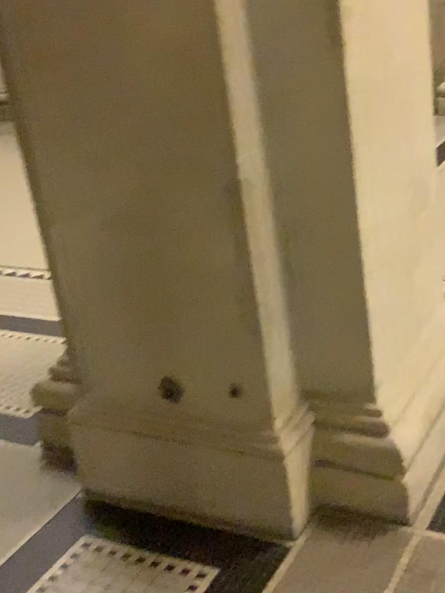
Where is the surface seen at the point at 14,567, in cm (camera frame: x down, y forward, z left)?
(63, 215, 48)

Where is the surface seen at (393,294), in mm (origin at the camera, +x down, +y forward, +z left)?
(-5, 2166, -413)

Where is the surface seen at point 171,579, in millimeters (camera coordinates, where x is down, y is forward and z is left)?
(620, 2021, 109)

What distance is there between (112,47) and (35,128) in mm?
290

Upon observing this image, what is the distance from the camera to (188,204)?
1.88m

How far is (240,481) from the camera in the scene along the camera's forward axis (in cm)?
207

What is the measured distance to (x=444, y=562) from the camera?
1944 millimetres

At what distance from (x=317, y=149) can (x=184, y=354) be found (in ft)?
1.80

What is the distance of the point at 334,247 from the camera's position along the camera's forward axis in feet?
6.45

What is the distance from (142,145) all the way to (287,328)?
1.75 ft

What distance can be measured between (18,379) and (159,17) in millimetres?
1677

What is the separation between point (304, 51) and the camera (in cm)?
179

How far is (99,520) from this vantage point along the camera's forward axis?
89.4 inches

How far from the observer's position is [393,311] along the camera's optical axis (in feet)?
7.13

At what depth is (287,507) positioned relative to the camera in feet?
6.78

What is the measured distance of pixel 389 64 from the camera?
6.81ft
